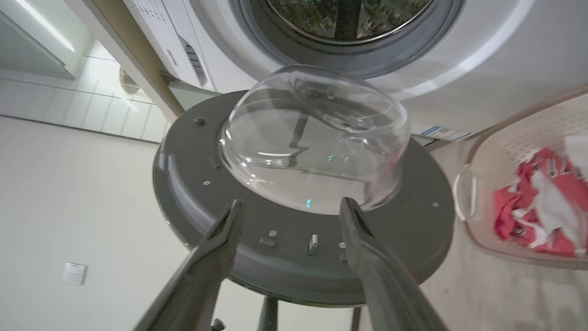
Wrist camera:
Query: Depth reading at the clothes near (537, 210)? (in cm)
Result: 39.6
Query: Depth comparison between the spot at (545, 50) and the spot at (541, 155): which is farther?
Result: spot at (541, 155)
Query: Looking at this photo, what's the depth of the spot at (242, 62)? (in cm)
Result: 50.6
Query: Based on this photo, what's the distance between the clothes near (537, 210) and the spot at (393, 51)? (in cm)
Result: 37.8
